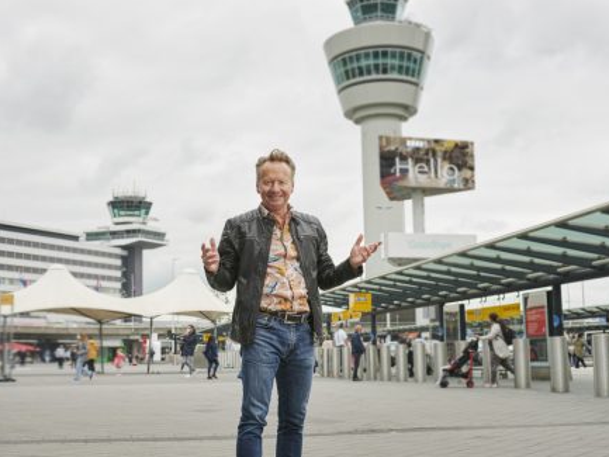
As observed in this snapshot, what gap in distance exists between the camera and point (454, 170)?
249ft

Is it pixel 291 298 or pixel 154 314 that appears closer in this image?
pixel 291 298

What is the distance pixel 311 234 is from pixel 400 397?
10.9 metres

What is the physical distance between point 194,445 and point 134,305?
24.1m

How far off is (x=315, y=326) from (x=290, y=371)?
0.25 meters

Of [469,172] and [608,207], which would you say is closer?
[608,207]

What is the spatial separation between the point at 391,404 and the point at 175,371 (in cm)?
2378

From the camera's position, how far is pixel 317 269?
442cm

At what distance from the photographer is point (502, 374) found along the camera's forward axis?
22.8 metres

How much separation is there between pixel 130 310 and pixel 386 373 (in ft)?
39.5

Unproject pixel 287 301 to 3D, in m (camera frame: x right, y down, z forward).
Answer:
(-0.08, 0.35, 4.12)

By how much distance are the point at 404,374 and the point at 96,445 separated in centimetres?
1408

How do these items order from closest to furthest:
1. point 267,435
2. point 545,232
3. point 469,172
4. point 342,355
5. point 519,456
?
point 519,456 < point 267,435 < point 545,232 < point 342,355 < point 469,172

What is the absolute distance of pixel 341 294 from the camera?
30.8 meters

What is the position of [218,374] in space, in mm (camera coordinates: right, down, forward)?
(-3081, 5252, 31263)

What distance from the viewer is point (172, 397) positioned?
15.8 meters

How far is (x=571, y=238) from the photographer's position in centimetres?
1598

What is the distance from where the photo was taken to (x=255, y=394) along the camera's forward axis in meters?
4.01

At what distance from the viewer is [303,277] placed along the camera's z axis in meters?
4.21

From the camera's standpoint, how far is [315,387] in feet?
61.9

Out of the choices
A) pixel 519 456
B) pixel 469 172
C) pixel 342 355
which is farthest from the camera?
pixel 469 172

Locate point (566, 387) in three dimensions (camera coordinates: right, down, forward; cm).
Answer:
(451, 274, 1517)

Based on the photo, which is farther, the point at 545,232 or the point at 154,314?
the point at 154,314
